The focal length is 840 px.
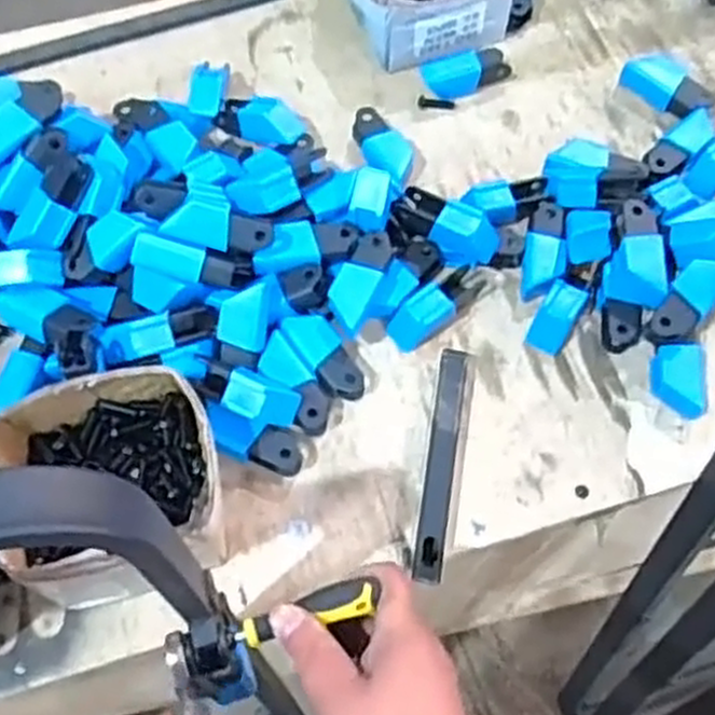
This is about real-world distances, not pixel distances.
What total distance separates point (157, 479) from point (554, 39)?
597mm

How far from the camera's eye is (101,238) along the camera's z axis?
0.67m

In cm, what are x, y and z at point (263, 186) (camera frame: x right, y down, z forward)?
(-7.6, -14.0, 67.9)

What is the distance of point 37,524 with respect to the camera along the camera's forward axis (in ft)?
1.10

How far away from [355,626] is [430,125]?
497 mm

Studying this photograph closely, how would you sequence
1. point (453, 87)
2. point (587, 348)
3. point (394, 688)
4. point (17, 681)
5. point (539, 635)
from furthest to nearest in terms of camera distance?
point (539, 635) → point (453, 87) → point (587, 348) → point (17, 681) → point (394, 688)

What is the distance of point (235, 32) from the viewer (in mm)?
849

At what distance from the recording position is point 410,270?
705 millimetres

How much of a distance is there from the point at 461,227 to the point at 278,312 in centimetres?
16.4

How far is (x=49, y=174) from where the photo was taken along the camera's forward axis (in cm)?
68.2

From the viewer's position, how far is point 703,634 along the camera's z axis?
0.71m

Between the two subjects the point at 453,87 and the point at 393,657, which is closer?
the point at 393,657

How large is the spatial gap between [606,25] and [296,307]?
48.3cm

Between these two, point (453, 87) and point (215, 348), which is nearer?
point (215, 348)

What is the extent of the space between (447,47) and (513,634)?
37.53 inches

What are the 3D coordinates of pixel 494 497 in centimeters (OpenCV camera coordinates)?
(10.5, 10.7, 65.5)

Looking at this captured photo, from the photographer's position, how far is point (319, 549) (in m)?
0.63

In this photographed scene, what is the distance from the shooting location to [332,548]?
63.1 centimetres

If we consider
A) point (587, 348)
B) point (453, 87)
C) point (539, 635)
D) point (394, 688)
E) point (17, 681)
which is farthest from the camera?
point (539, 635)

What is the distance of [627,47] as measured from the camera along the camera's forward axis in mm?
864

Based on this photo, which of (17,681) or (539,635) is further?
(539,635)

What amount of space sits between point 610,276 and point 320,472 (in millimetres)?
289

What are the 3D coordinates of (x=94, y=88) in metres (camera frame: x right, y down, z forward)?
(-0.259, -0.264, 0.811)
